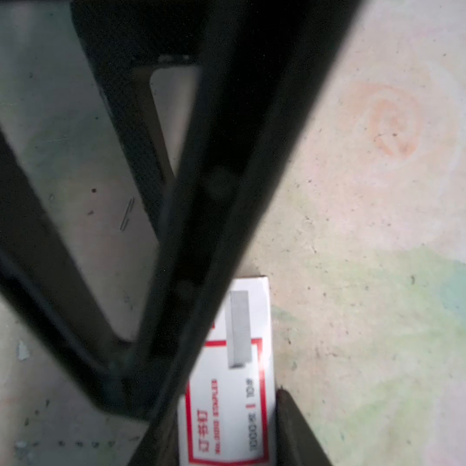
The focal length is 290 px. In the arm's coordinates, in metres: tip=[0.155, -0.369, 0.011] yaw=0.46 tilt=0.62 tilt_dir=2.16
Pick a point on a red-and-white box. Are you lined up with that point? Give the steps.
Red-and-white box: at (226, 404)
Spot straight below the gripper: (223, 404)
Gap right in the picture ≈ 0.002 m
Gap up in the picture ≈ 0.004 m
Picture right, in the arm's axes = (cos(yaw), sin(yaw)) = (cos(0.46), sin(0.46)) = (0.896, 0.444)
Picture up, in the arm's axes = (-sin(yaw), cos(yaw)) = (-0.444, 0.896)
Move = gap right × picture right + gap up × picture up = 0.002 × (0.896, 0.444) + 0.004 × (-0.444, 0.896) = (0.000, 0.004) m
Target = tip + move = (0.155, -0.369) + (0.000, 0.004) = (0.155, -0.365) m
Length of the move = √(0.000² + 0.004²) = 0.004 m
Lined up (within 0.02 m)? 0.004 < 0.02, so yes
